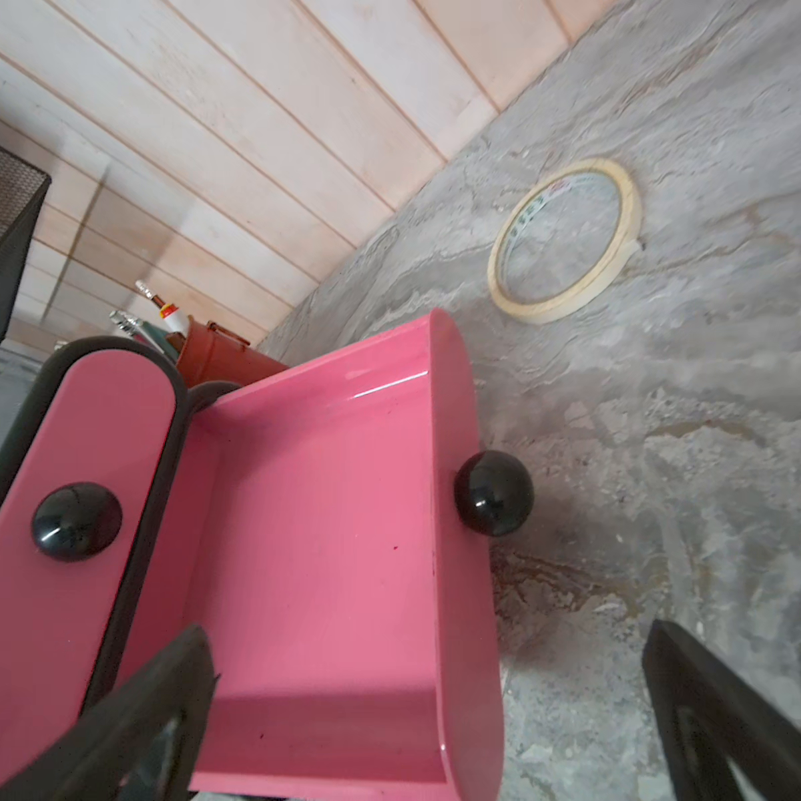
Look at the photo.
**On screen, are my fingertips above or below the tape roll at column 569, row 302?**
below

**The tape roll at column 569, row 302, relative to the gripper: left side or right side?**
right

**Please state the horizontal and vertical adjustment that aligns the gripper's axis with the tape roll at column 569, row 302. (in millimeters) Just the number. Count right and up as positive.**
68, 25

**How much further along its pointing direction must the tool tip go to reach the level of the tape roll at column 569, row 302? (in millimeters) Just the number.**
167

